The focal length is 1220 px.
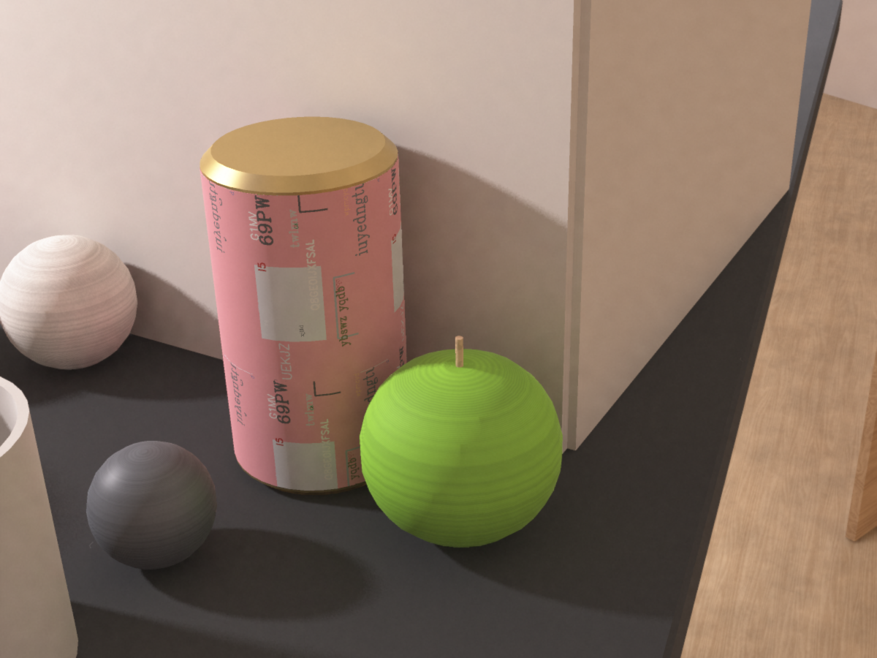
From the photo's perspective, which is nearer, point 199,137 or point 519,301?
point 519,301

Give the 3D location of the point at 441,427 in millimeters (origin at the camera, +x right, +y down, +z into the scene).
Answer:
(1, 30, 378)

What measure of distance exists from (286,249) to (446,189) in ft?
0.23

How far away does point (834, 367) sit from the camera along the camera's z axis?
6.512 ft

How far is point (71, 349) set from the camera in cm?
49.9

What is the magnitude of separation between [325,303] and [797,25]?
0.34 m

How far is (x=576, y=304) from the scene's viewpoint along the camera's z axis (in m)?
0.43

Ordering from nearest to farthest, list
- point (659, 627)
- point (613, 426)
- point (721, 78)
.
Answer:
point (659, 627) < point (613, 426) < point (721, 78)

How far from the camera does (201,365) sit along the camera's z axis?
0.53 metres

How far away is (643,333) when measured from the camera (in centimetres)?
50.3

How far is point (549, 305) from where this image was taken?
431mm

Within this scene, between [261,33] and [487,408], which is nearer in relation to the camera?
[487,408]

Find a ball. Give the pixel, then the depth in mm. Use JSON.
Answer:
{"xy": [67, 302], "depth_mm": 491}

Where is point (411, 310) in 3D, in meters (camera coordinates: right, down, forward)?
(-0.010, -0.007, 0.463)

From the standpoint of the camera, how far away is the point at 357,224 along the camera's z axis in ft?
1.29

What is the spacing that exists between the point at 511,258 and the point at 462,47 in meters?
0.07

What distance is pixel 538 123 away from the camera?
402 mm

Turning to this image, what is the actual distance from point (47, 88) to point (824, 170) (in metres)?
2.48
